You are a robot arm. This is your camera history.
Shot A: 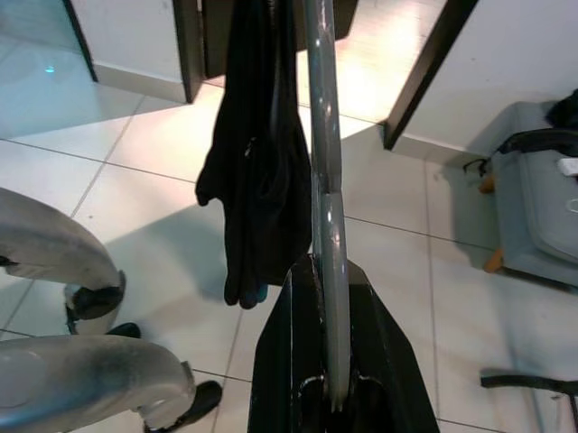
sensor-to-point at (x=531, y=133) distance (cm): 97.1
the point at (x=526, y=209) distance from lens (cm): 99.7
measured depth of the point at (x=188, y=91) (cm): 127.6
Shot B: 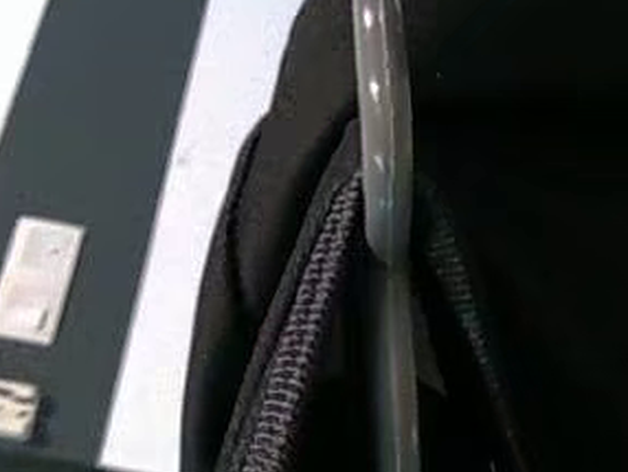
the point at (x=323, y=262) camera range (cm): 8.4
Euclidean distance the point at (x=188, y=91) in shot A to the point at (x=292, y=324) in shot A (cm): 132.9
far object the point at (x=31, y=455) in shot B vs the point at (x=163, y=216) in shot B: point at (x=163, y=216) in shot B
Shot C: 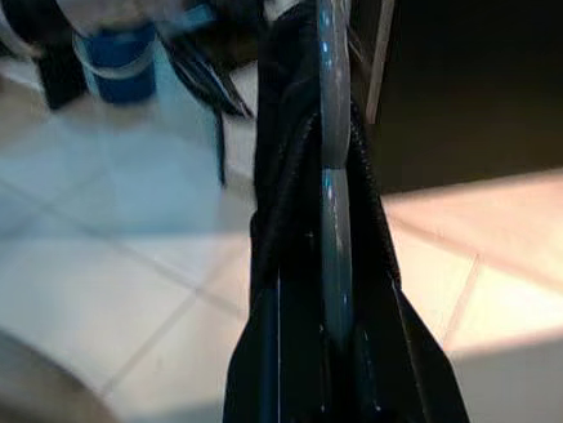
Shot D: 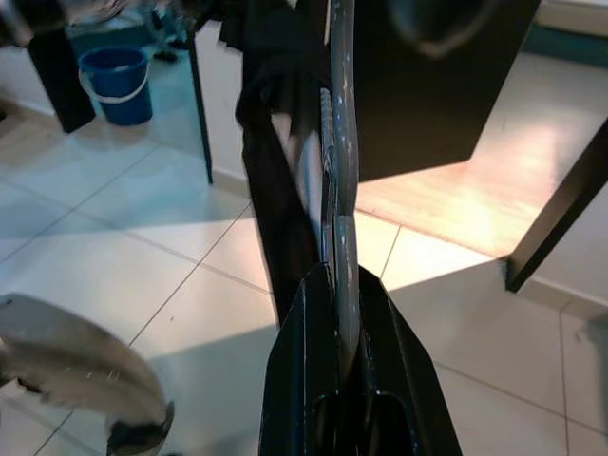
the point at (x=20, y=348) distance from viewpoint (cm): 36.5
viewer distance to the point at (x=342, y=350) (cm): 7.0
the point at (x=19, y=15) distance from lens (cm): 29.4
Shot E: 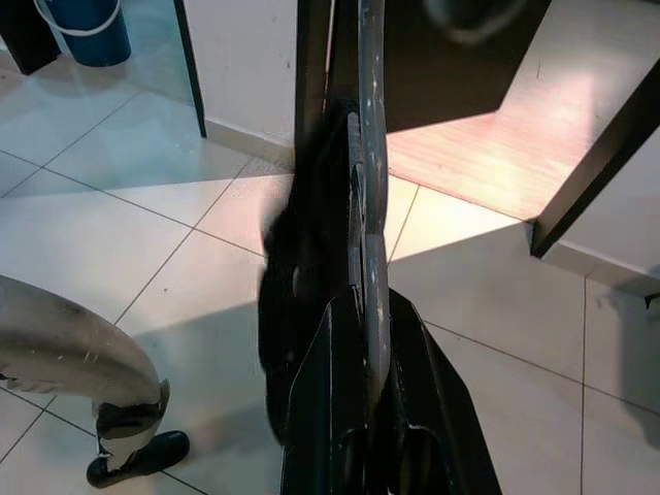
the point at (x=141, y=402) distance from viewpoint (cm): 52.3
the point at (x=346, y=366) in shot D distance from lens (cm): 6.9
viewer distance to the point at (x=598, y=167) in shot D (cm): 87.6
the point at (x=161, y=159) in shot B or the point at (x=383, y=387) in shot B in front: point at (x=383, y=387) in shot B
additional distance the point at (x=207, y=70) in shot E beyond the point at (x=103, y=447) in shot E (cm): 60.1
